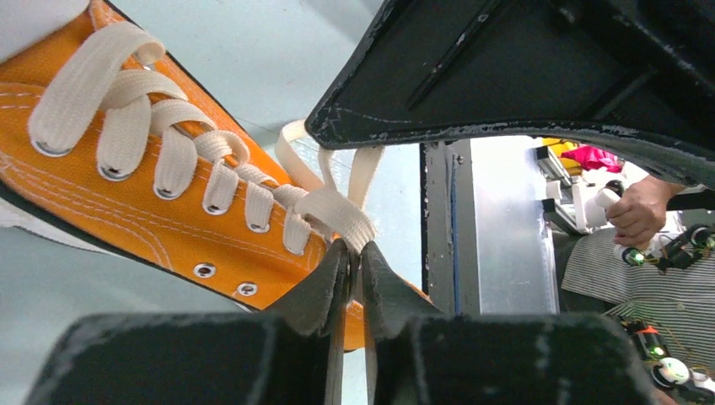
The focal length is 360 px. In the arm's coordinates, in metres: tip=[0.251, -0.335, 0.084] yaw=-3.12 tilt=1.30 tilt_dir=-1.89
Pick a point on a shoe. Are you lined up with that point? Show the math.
Shoe: pixel (140, 179)
Where the gripper would land if lowered straight down: (245, 259)
Offset right in the picture ≈ -0.073 m
Offset up in the picture ≈ 0.017 m
Picture right, in the arm's axes = (cos(yaw), sin(yaw)) = (cos(-3.12), sin(-3.12)) = (-1.000, -0.022)
Picture up, in the arm's axes = (-sin(yaw), cos(yaw)) = (0.022, -1.000)
Move = offset right × picture right + offset up × picture up = -0.073 × (-1.000, -0.022) + 0.017 × (0.022, -1.000) = (0.073, -0.015) m
Goal = tip + move = (0.251, -0.335) + (0.073, -0.015) = (0.324, -0.350) m
Length of the move = √(0.073² + (-0.015)²) = 0.075 m
Lined up (within 0.02 m)? 0.075 ≥ 0.02, so no
